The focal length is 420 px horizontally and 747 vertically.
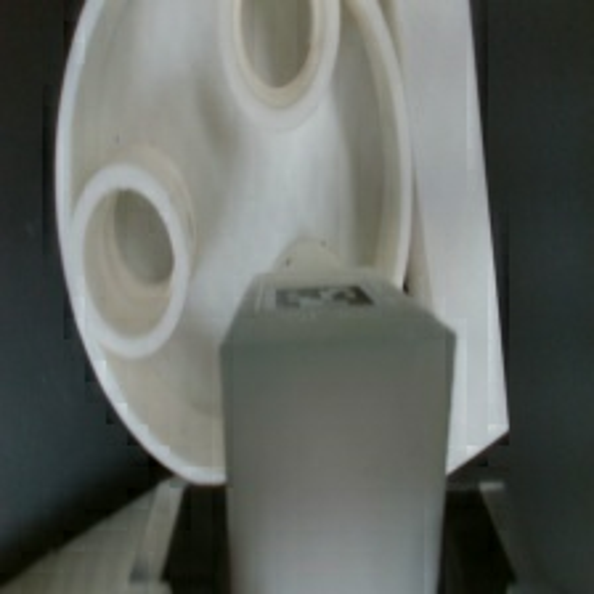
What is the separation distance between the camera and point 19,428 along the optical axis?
157 millimetres

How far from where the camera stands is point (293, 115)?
4.64 inches

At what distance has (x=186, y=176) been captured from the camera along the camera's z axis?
0.140m

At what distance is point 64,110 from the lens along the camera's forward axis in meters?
0.115

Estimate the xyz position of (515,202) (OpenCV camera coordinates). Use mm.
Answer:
(81, -19, 159)

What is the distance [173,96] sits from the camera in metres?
0.134

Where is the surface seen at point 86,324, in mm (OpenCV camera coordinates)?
(-64, 5, 125)

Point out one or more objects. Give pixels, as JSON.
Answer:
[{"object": "seat", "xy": [186, 319]}]

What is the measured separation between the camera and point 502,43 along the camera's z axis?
0.484ft

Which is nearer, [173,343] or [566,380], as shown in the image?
[173,343]

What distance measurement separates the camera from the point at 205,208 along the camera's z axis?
14.2cm

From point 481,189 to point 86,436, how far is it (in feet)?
0.485

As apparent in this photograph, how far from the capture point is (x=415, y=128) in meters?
0.122

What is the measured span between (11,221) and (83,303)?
4.3cm

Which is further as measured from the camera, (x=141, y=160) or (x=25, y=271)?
(x=25, y=271)

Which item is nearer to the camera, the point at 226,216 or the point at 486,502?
the point at 486,502

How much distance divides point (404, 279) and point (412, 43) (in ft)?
0.154

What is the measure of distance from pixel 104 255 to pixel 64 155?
0.023 metres
